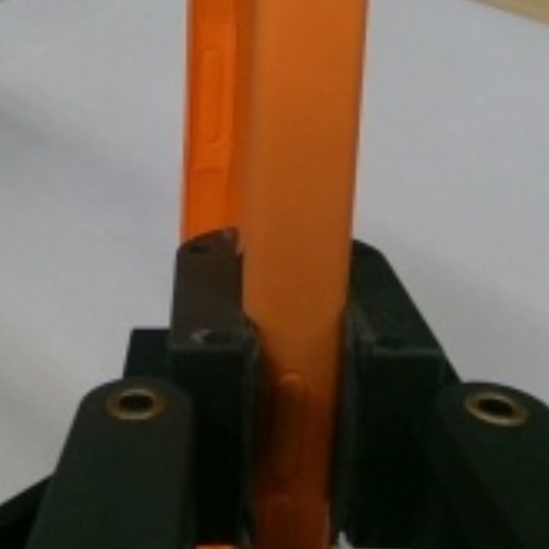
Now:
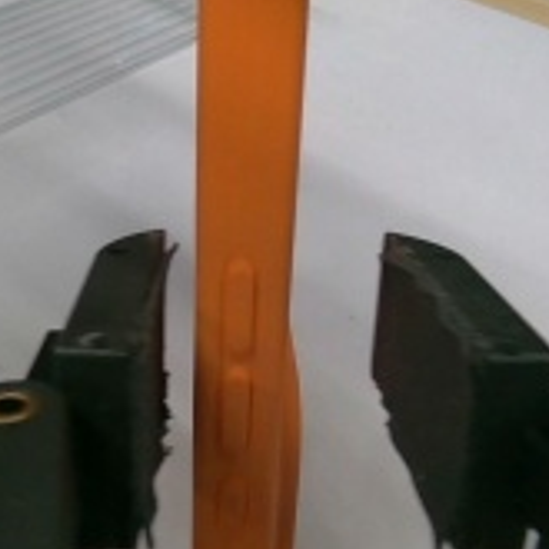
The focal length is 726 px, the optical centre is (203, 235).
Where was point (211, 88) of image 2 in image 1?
moved
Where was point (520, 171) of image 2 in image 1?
hidden
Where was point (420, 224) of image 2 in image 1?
hidden
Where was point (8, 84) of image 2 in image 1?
out of view
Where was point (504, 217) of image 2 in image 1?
hidden
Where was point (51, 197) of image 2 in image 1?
out of view
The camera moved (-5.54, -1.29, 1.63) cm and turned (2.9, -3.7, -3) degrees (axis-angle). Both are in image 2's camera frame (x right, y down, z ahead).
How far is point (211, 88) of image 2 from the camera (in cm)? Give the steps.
Same point in image 1: it moved, so can't triangulate
Estimated depth ≈ 7.5 cm
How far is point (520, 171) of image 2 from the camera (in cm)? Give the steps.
Same point in image 1: hidden, so can't triangulate
Estimated depth ≈ 28.0 cm
